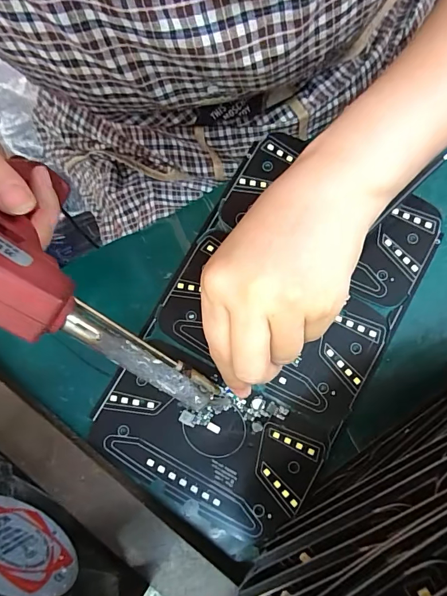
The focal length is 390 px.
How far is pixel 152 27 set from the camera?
0.659 feet

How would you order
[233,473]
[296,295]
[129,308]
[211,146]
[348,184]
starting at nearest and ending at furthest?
[296,295], [348,184], [233,473], [129,308], [211,146]

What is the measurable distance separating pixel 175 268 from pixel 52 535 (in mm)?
160

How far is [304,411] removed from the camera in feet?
0.74

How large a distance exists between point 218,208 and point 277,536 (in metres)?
0.20

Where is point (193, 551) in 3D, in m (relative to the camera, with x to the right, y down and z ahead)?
(-0.016, 0.139, 0.201)

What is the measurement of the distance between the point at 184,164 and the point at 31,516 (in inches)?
12.18

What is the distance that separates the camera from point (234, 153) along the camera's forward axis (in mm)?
360

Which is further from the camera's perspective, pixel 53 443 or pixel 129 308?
pixel 129 308

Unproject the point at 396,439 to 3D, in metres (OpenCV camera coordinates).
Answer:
(0.101, 0.083, 0.214)

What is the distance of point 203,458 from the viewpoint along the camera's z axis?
0.735ft

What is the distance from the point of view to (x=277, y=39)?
0.695 ft

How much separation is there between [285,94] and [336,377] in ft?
0.77

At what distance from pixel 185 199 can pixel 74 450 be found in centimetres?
25.2

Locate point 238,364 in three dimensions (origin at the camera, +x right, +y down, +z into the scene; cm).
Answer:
(0.8, 3.4, 18.9)

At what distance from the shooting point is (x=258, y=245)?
17.8 centimetres

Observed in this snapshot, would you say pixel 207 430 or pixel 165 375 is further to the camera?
pixel 207 430

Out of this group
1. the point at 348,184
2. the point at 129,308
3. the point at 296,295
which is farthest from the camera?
the point at 129,308

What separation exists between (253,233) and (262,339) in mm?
49

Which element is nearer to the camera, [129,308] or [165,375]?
[165,375]

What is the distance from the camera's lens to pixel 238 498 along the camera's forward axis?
0.21 meters

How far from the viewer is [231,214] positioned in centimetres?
26.1

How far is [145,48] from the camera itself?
21.6cm
